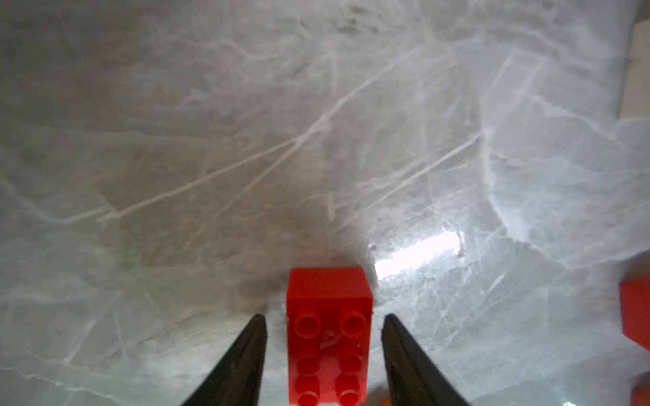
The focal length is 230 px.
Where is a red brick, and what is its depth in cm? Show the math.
Pixel: (329, 337)
Edge pixels: (286, 336), (370, 336)
Apparent span = 370 - 286 = 84 px
Actual span ≈ 3.1 cm
Distance from the camera = focal length × actual span / apparent span = 230 × 3.1 / 84 = 8.5 cm
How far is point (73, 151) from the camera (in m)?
0.085
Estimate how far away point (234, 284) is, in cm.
10.1
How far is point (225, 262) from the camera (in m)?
0.098
